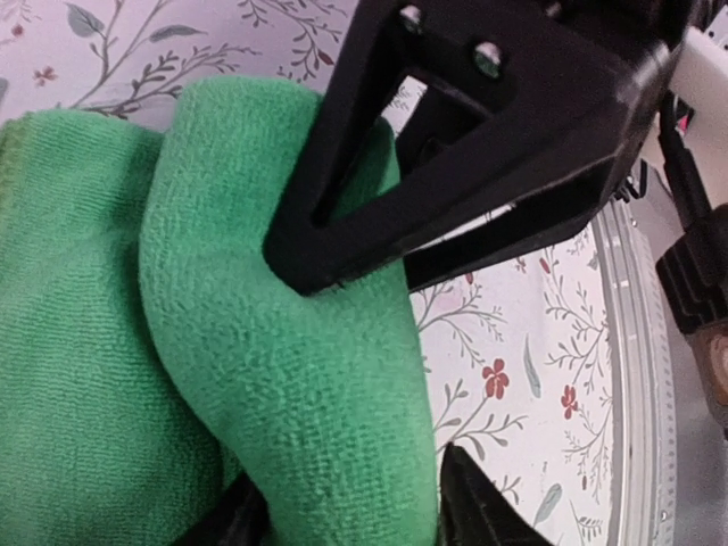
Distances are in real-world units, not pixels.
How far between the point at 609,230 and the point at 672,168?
10.41 inches

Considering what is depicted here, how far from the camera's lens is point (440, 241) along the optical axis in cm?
10.5

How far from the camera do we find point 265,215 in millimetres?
83

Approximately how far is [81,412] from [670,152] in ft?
0.490

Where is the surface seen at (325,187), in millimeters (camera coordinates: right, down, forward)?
(-7, -17, 81)

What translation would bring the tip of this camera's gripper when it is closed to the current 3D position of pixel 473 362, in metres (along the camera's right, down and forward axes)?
(0.047, -0.012, 0.062)

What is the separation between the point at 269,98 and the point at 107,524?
0.106 m

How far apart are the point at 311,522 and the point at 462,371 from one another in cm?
10.3

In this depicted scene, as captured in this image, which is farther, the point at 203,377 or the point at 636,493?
the point at 636,493

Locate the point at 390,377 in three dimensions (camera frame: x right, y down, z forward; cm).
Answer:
(0.6, 2.2, 7.4)

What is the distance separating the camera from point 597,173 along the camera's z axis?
8.2 centimetres

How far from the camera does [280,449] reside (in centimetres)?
6.4

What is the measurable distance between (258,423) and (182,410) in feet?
0.094

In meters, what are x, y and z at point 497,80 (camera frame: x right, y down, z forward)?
(0.025, -0.034, 0.062)

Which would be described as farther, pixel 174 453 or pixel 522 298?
pixel 522 298

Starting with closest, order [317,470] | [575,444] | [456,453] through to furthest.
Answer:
[317,470], [456,453], [575,444]

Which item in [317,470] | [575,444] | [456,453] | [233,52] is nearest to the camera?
[317,470]

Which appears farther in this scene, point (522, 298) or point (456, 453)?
point (522, 298)

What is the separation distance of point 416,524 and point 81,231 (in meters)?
0.108

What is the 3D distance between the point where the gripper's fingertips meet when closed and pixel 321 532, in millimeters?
35

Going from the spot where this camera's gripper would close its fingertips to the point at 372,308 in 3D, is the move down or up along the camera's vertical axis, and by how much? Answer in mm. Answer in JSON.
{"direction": "up", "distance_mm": 43}

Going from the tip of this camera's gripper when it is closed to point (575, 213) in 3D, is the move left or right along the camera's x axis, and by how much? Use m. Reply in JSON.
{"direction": "right", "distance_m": 0.058}

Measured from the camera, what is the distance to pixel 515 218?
0.330ft

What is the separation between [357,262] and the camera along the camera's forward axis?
0.075 metres

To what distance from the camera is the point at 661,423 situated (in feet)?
0.779

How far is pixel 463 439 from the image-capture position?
139 millimetres

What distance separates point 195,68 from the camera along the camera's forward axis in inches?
5.42
